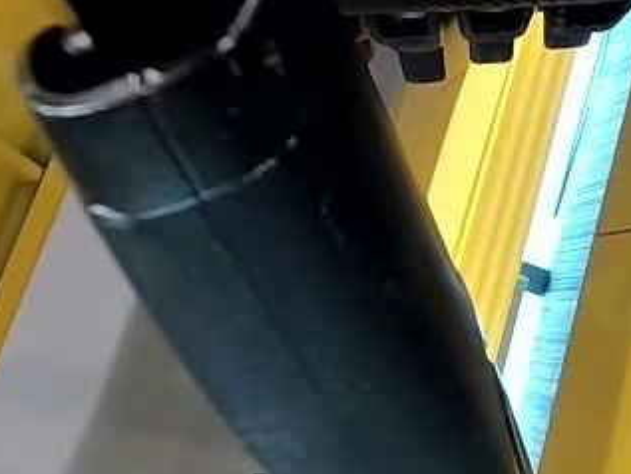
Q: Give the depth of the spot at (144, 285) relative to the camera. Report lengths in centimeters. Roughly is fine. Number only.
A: 7
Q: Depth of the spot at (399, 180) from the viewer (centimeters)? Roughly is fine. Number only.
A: 7
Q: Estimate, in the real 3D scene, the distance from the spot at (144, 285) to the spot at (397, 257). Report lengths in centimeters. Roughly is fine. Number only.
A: 3
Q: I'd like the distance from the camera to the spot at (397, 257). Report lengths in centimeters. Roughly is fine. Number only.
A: 7
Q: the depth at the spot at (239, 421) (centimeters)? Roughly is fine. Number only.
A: 8
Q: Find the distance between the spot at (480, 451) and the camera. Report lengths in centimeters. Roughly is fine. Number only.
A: 8
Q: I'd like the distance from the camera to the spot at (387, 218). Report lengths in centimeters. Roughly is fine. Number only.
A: 7
